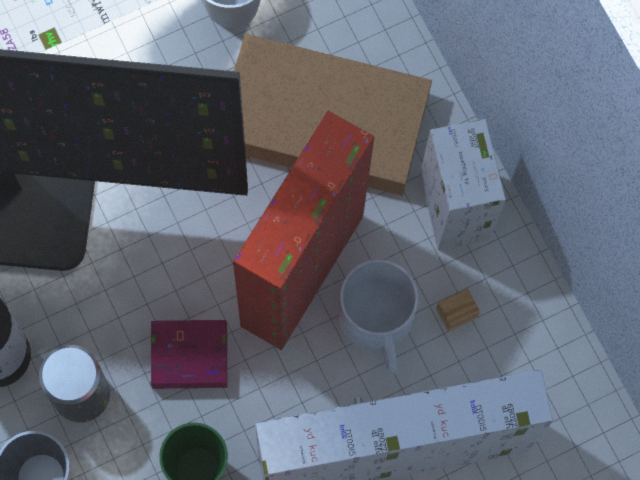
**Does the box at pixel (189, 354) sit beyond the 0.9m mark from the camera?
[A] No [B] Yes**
B

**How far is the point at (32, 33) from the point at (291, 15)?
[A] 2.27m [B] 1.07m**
B

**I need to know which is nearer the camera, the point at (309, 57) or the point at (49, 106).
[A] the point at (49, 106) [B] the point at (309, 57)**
A

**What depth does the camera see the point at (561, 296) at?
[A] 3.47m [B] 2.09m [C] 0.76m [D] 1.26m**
B

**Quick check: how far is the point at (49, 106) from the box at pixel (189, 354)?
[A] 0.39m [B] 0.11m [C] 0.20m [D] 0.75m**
A

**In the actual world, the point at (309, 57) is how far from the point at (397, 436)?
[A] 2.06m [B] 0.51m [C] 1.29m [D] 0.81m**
B

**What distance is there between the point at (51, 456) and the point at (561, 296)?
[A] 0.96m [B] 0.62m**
B

